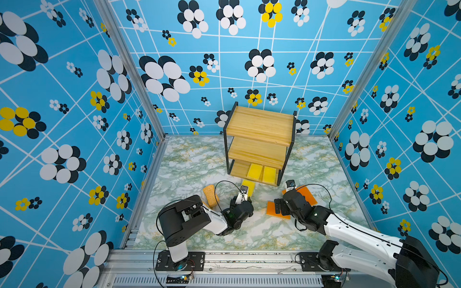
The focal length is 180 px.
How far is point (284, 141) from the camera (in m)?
0.739
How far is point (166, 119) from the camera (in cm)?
116.9
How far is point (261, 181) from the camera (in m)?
0.986
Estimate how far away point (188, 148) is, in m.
1.163
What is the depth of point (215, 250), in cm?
78.9
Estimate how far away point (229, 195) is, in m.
0.952
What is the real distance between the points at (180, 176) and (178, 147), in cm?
22.6
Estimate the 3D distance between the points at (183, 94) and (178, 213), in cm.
74.9
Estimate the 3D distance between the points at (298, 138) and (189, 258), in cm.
95.2
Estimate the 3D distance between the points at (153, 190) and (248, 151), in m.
0.565
